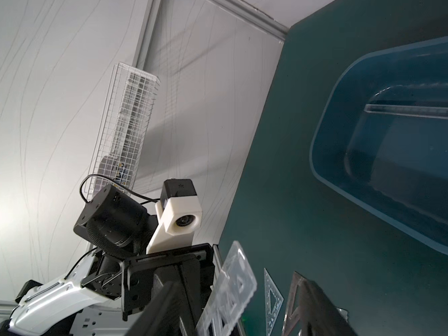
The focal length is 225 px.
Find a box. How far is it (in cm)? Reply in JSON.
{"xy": [339, 113], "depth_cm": 33.4}
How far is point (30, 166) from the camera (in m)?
0.604
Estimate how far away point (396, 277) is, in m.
0.252
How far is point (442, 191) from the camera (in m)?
0.234
